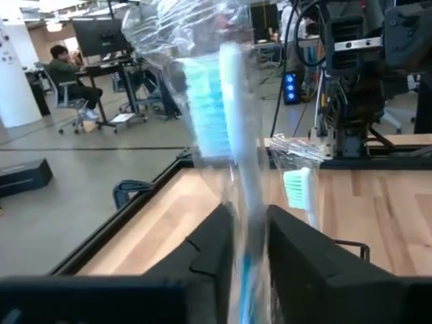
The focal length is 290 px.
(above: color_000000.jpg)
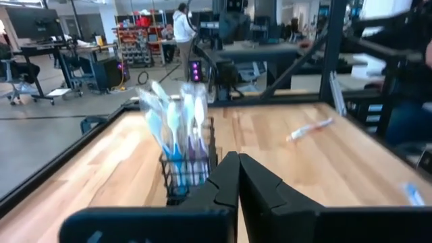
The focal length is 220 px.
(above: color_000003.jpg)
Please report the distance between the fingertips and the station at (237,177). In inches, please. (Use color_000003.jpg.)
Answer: Roughly 1.2 inches.
